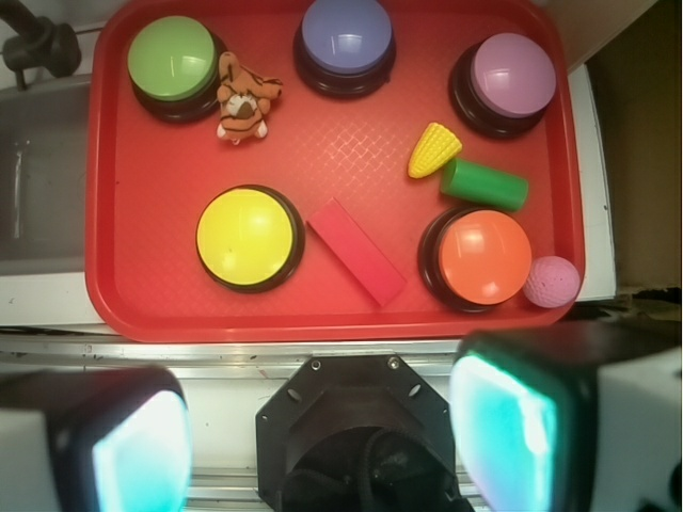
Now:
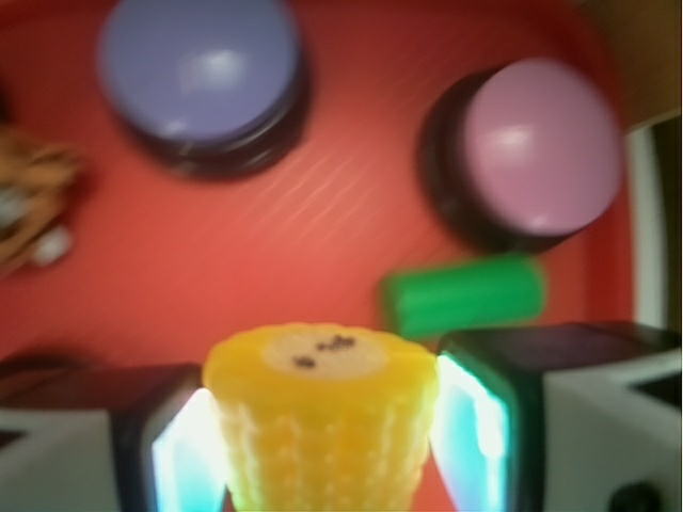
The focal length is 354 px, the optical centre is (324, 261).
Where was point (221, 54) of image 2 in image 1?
[357, 32]
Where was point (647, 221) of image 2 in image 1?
[588, 125]
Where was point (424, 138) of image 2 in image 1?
[452, 77]
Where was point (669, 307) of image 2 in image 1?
[609, 176]
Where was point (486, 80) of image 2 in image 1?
[482, 44]
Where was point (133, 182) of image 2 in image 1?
[301, 101]
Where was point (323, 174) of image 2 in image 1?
[399, 97]
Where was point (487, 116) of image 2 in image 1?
[482, 60]
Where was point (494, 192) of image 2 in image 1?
[488, 94]
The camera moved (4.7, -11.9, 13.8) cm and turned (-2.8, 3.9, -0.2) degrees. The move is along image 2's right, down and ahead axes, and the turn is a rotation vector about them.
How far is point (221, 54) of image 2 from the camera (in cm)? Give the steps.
In image 1: (357, 32)
Lens distortion: too large to triangulate
Depth by eye ~ 12.5 cm
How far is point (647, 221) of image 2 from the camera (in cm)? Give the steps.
In image 1: (588, 125)
Lens distortion: too large to triangulate
Depth by eye ~ 18.0 cm
